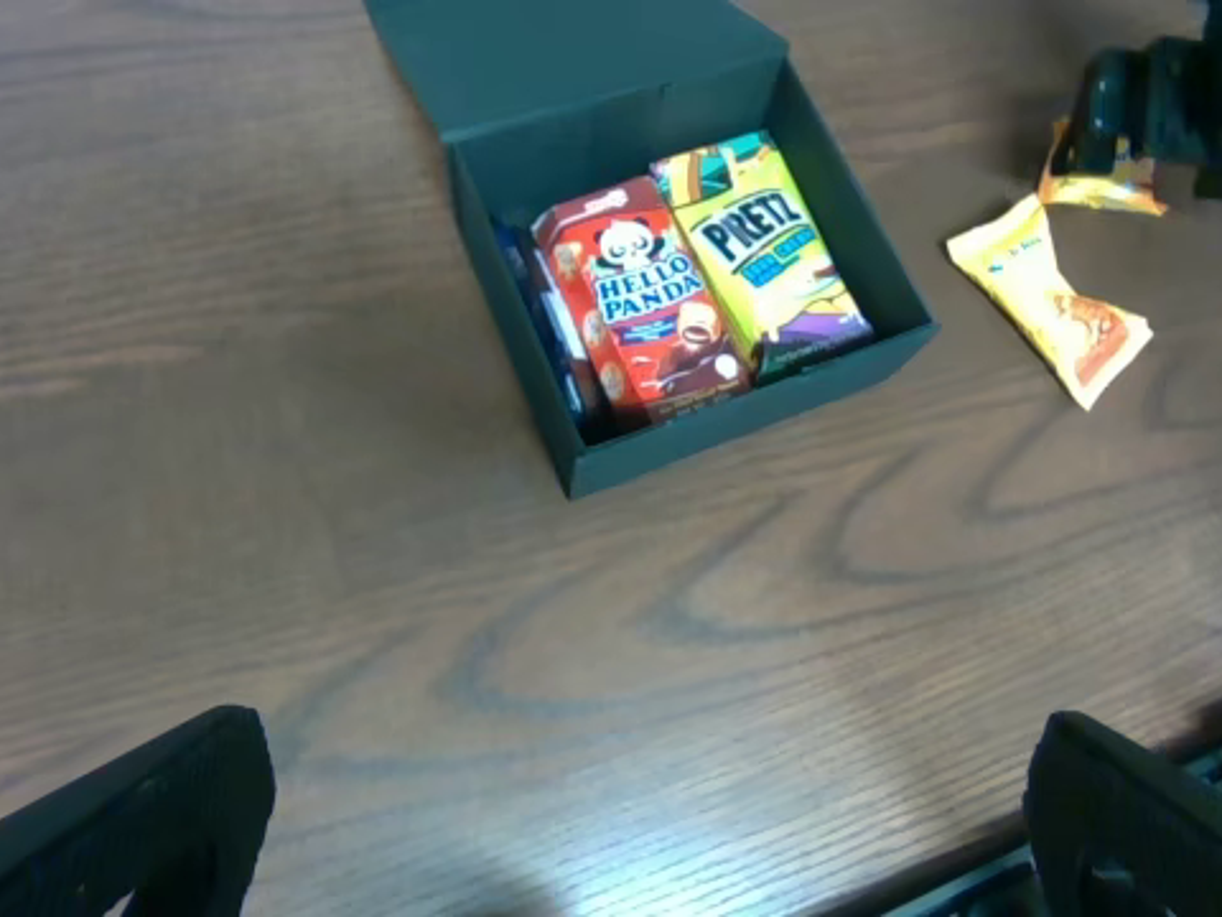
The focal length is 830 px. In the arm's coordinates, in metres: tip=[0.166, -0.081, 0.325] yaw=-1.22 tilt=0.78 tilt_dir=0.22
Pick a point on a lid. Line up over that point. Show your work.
Lid: at (515, 59)
Going straight down, the gripper lands at: (552, 734)
Gap right in the picture: about -0.036 m
Gap up in the picture: about 0.352 m
Picture right, in the arm's axes = (cos(yaw), sin(yaw)) = (cos(-1.22), sin(-1.22)) = (0.344, -0.939)
Picture up, in the arm's axes = (-sin(yaw), cos(yaw)) = (0.939, 0.344)
Move = gap right * picture right + gap up * picture up = -0.036 * (0.344, -0.939) + 0.352 * (0.939, 0.344) = (0.318, 0.155) m
Target = tip + move = (0.166, -0.081) + (0.318, 0.155) = (0.484, 0.074) m
Length of the move = sqrt(0.318^2 + 0.155^2) = 0.354 m
Already lined up (within 0.02 m)? 0.354 >= 0.02, so no
